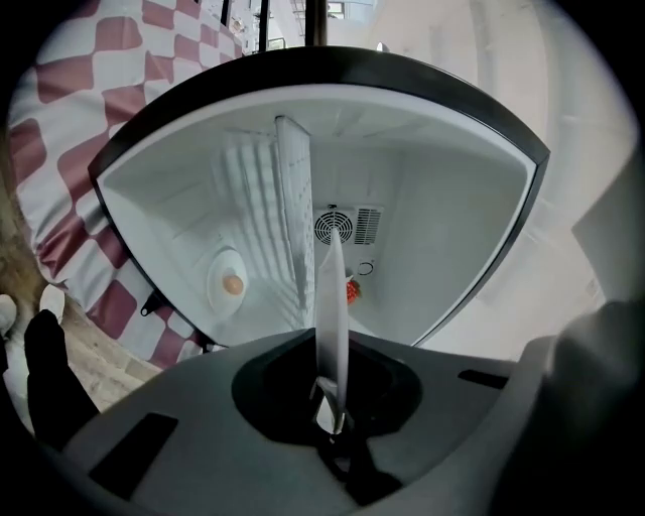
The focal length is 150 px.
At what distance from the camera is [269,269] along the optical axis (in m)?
0.38

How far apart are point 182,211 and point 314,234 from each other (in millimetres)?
251

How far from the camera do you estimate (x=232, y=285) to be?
320 mm

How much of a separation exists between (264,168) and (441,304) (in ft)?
1.12

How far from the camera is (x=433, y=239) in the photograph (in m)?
0.19

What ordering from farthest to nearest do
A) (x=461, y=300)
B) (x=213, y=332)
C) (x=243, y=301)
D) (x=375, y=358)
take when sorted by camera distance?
(x=243, y=301), (x=213, y=332), (x=461, y=300), (x=375, y=358)

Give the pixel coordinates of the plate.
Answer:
(330, 301)

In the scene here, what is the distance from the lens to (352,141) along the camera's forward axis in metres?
0.21

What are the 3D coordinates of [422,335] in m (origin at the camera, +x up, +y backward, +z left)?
(-0.125, -0.198, -0.158)

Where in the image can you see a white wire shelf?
(293, 222)

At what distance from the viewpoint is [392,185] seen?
0.25 metres

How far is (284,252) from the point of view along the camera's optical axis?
0.34m

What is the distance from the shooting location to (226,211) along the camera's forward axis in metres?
0.28

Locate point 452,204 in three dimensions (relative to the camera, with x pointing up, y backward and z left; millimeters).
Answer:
(64, -148, -160)

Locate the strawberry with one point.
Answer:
(353, 291)

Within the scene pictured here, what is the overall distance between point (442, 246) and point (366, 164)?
7.05 inches

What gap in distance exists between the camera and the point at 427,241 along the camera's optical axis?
0.653 ft

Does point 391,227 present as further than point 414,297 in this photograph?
Yes

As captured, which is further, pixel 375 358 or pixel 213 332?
pixel 213 332

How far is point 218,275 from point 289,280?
181mm
